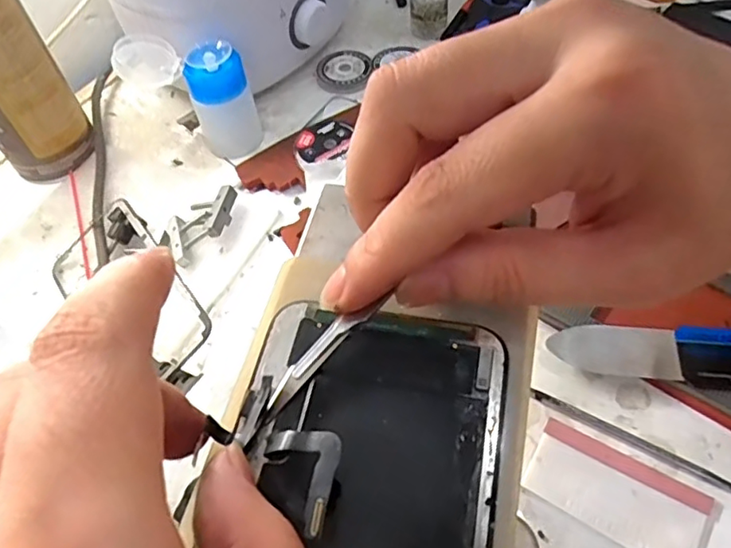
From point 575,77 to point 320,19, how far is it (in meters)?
0.367

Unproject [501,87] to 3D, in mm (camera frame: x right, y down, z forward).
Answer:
(33, -45, 141)

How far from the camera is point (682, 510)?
0.274 meters

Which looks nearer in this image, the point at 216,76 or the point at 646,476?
the point at 646,476

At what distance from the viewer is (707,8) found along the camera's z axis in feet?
1.568

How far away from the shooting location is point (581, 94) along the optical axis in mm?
123

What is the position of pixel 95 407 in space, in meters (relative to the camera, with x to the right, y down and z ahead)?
(-0.039, 0.019, 0.085)

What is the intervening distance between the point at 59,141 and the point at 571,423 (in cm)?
38.9

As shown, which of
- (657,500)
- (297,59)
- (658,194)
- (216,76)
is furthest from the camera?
(297,59)

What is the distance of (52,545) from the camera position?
0.237ft

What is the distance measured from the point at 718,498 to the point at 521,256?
210 millimetres

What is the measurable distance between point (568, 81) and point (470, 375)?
7.7cm

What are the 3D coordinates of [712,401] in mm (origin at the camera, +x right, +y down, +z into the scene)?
(174, 64, 294)

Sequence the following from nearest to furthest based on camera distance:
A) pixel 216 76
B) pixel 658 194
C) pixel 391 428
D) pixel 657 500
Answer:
pixel 658 194
pixel 391 428
pixel 657 500
pixel 216 76

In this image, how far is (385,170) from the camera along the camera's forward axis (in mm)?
153

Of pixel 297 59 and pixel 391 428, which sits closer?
pixel 391 428

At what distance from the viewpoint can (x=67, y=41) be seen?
509 millimetres

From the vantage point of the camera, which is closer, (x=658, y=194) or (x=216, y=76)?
(x=658, y=194)

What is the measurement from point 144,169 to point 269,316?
30.5 centimetres

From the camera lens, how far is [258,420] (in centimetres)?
15.4

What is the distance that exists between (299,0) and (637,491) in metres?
0.386

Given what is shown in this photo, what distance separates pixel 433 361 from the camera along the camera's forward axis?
159mm

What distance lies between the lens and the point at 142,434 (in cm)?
8.9
